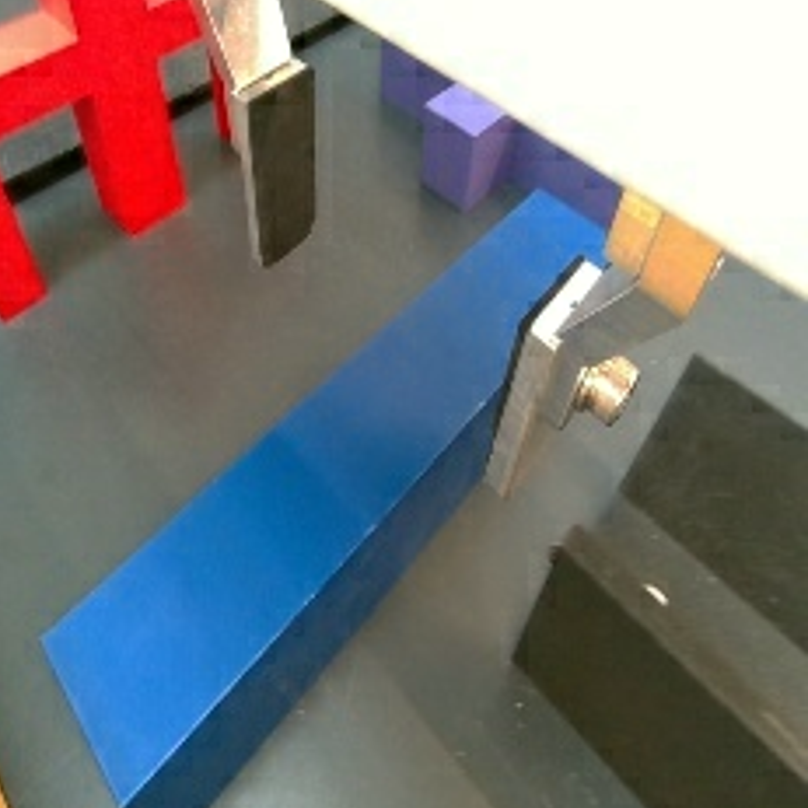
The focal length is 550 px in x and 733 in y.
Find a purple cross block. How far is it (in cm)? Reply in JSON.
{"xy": [463, 141], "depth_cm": 24.7}
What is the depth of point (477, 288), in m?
0.182
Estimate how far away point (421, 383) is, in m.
0.161
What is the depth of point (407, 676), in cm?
15.6
